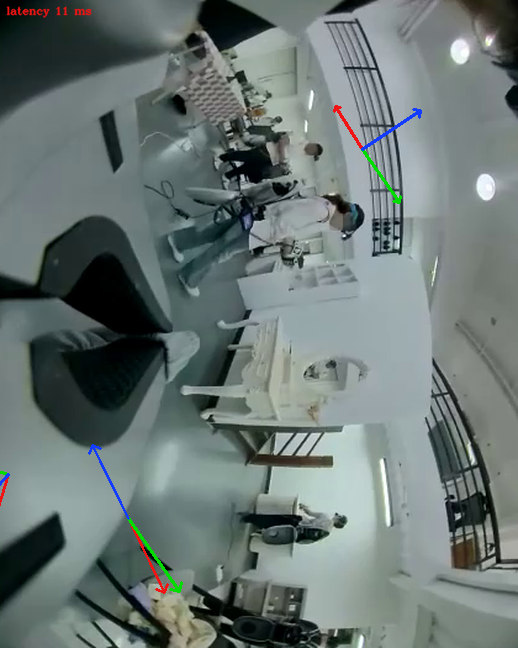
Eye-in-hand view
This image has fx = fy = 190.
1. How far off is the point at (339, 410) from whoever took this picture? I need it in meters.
1.43 m
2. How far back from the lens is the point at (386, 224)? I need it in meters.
3.68 m
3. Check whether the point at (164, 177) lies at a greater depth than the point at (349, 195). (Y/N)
N
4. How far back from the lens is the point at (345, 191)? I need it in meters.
3.63 m
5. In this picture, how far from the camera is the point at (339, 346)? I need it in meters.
2.00 m
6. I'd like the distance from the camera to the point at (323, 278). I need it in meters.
3.05 m
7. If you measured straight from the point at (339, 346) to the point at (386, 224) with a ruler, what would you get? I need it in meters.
3.79 m
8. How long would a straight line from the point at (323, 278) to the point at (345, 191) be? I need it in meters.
2.51 m
